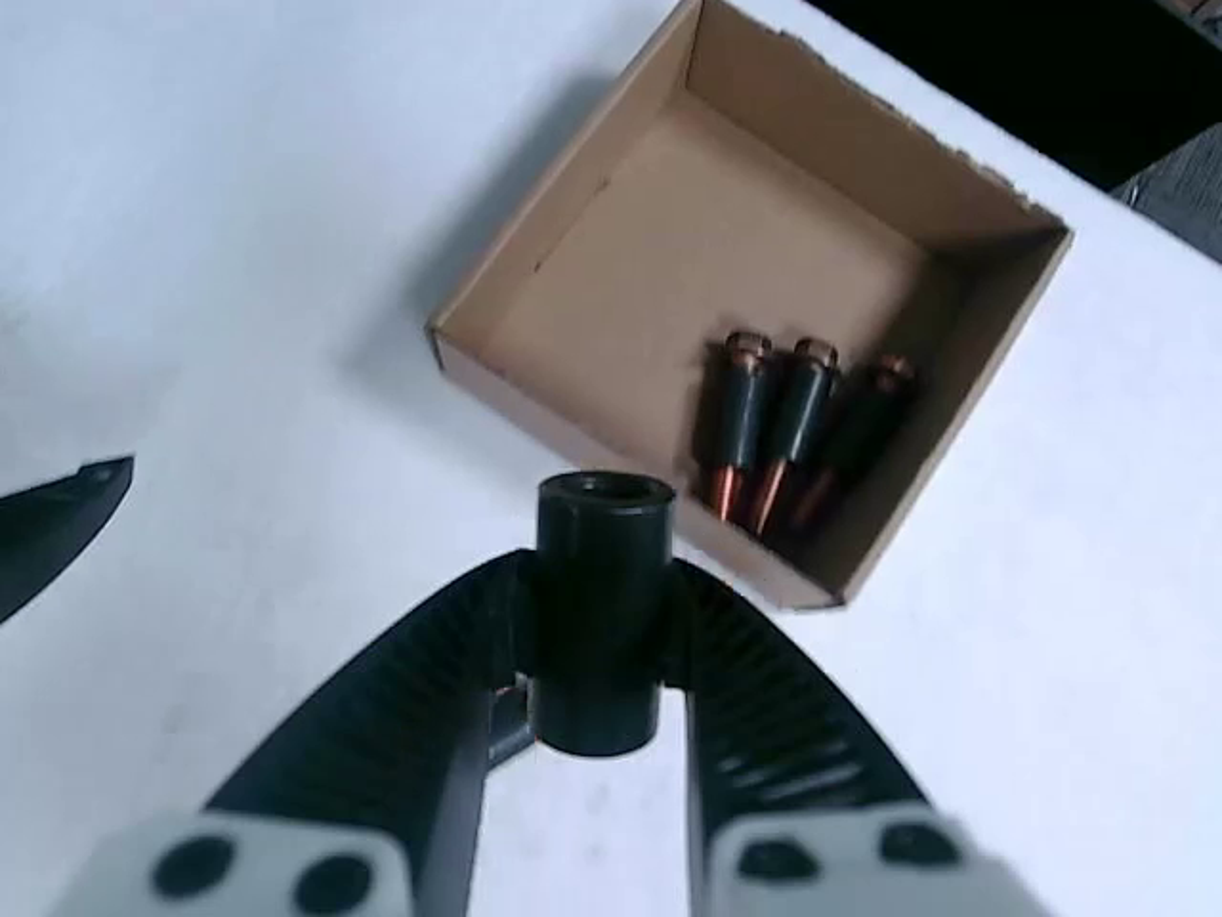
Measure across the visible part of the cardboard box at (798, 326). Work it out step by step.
True size ≈ 15.1 cm
Edge pixels: (557, 160), (955, 434)
Size in the image = sqrt((955 - 557)^2 + (434 - 160)^2) = 483 px
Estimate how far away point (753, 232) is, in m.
0.33
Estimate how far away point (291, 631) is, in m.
0.28
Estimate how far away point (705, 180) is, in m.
0.33
